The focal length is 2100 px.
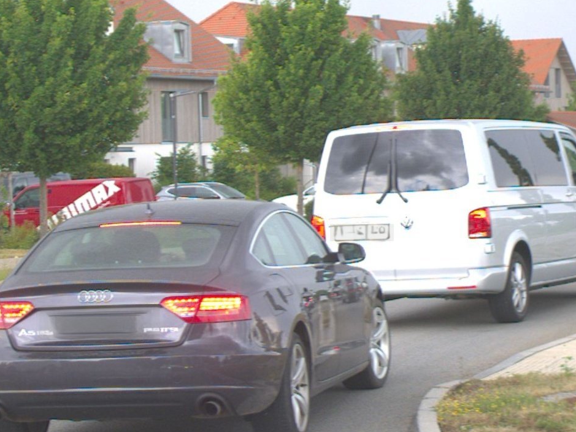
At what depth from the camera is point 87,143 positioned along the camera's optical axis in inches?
1605

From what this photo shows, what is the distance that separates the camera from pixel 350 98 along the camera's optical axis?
51.5 m

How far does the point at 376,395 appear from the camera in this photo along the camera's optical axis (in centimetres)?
1425

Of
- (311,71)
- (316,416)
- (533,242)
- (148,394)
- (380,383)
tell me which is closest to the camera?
(148,394)

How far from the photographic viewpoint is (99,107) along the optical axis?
133 ft

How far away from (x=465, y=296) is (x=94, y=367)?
8944 millimetres

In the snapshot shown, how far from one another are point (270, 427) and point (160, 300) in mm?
1014

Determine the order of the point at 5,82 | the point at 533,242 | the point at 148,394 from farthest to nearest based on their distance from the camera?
the point at 5,82 → the point at 533,242 → the point at 148,394

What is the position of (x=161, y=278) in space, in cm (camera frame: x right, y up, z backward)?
(-67, -33, -1114)

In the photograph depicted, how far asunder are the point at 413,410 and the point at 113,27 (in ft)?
91.8

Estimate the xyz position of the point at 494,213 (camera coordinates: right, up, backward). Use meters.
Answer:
(1.88, 0.02, -19.22)

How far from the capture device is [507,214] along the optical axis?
763 inches

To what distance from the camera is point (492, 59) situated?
205 ft

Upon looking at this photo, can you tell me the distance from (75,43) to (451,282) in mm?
22008

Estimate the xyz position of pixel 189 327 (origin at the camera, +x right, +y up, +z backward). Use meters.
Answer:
(-0.51, -0.58, -11.00)

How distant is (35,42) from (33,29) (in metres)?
0.42

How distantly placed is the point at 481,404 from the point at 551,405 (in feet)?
2.08

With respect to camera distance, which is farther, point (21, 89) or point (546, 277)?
point (21, 89)

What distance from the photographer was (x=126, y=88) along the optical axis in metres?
40.8

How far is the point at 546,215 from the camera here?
20.3m

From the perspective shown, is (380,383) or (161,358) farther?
(380,383)

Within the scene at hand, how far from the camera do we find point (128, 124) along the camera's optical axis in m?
41.3

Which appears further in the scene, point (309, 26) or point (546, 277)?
point (309, 26)
